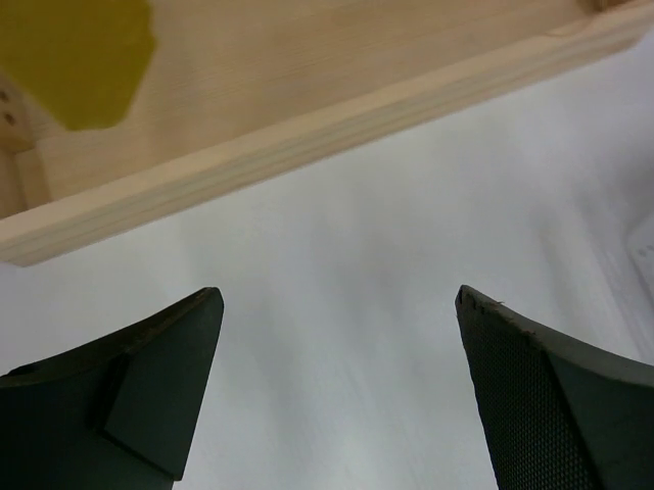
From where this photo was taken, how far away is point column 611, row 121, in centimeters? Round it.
~36 cm
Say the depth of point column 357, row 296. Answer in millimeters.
~305 mm
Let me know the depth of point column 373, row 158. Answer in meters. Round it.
~0.34 m
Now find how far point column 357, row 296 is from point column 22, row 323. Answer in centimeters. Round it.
~25 cm
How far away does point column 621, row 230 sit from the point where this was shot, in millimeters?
~330 mm
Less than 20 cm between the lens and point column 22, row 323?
no
